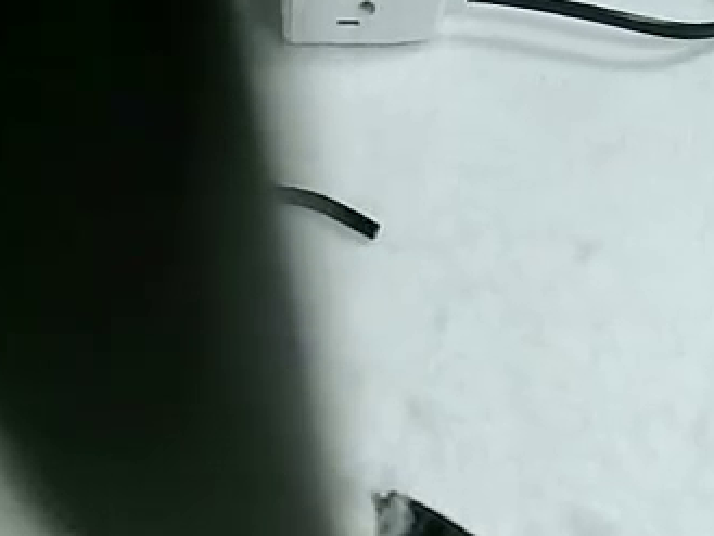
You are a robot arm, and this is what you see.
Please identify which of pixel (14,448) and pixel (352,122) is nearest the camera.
pixel (14,448)
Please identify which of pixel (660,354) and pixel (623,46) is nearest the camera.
pixel (660,354)
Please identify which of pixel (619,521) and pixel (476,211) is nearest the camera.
pixel (619,521)
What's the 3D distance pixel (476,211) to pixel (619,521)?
3.8 in
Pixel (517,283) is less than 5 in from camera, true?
no
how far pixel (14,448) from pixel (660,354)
6.8 in
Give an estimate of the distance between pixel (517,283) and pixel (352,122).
2.7 in
